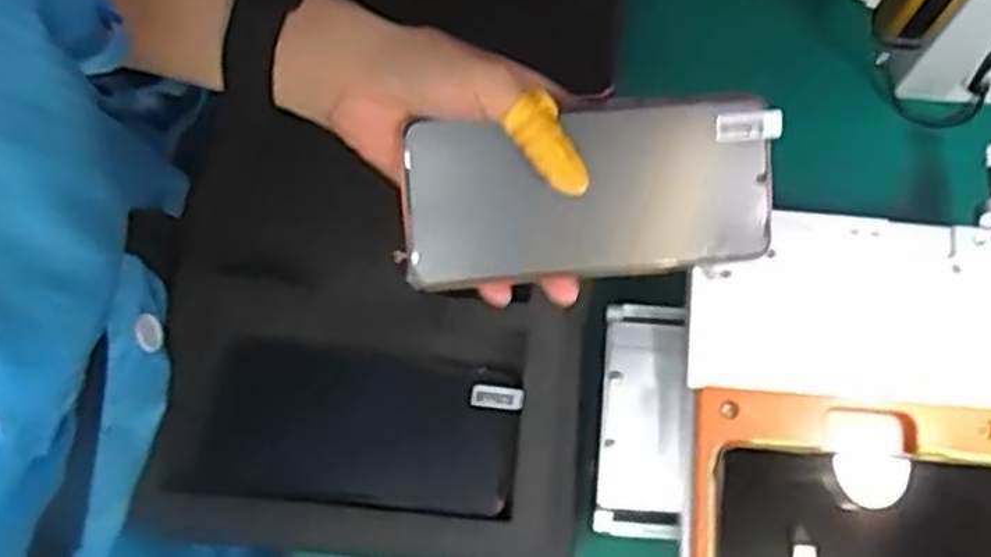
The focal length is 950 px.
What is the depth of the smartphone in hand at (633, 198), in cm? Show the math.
Edges: (403, 206), (772, 177)
Real size ≈ 16.1 cm
Apparent size = √((772 - 403)² + (206 - 177)²) = 370 px
Depth = focal length · real size / apparent size = 950 · 16.1 / 370 = 41.3 cm
